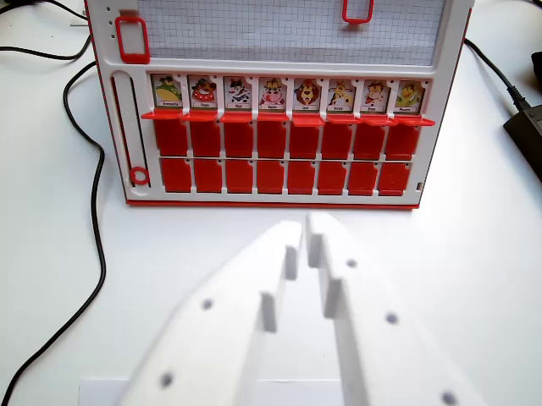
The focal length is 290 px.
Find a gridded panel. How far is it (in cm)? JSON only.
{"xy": [288, 29], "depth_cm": 24.5}
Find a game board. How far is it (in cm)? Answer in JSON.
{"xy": [279, 101], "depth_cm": 27.4}
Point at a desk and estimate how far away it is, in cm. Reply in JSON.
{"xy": [474, 220], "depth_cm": 32.3}
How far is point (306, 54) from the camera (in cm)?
25.4
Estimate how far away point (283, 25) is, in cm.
24.3
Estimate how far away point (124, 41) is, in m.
0.244
